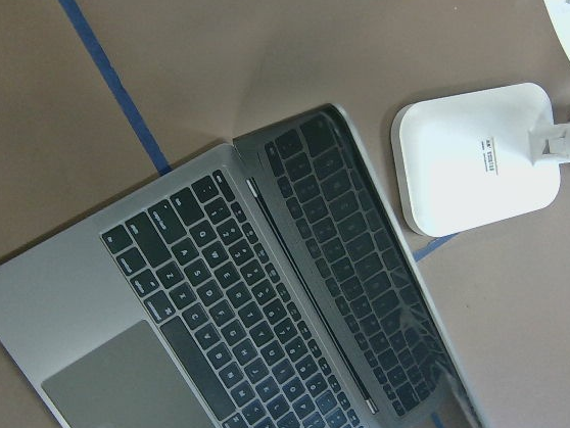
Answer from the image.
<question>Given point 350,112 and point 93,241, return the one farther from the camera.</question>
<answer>Point 350,112, it's more distant.</answer>
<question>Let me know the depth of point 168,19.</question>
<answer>356 mm.</answer>
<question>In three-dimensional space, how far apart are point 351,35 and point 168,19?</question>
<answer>About 153 mm.</answer>
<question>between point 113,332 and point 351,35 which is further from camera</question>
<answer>I think point 351,35.</answer>
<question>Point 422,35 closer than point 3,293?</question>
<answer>No.</answer>
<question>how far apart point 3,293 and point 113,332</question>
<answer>Around 80 mm.</answer>
